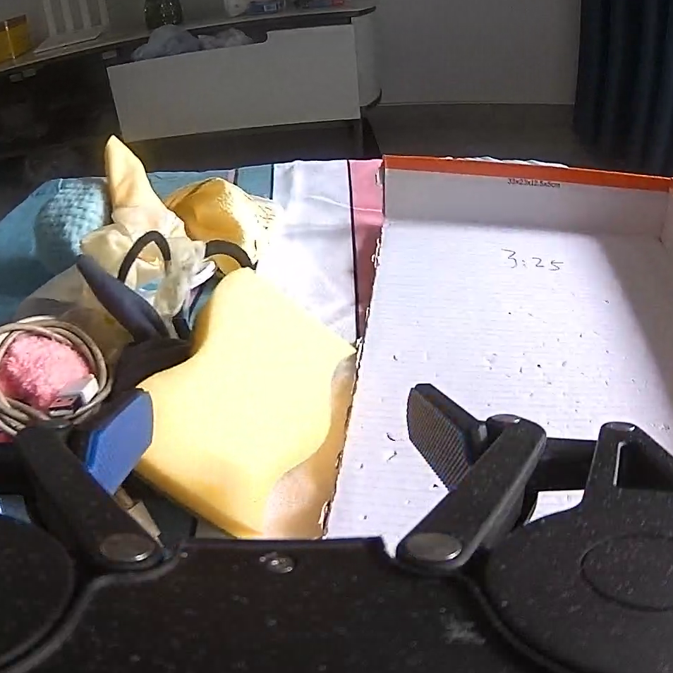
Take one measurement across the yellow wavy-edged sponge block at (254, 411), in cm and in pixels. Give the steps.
Physical size ≈ 6.9 cm
Edges: (180, 364), (315, 450)
Size in pixels = √((315 − 180)² + (450 − 364)²) = 160 px
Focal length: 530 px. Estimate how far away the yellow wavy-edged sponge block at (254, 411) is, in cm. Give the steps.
Distance from the camera = focal length × physical size / size in pixels = 530 × 6.9 / 160 = 22.9 cm
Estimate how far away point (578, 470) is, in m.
0.08
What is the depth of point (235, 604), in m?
0.05
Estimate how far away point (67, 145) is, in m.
1.43
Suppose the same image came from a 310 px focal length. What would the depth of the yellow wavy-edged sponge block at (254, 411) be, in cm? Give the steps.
Distance from the camera = focal length × physical size / size in pixels = 310 × 6.9 / 160 = 13.4 cm
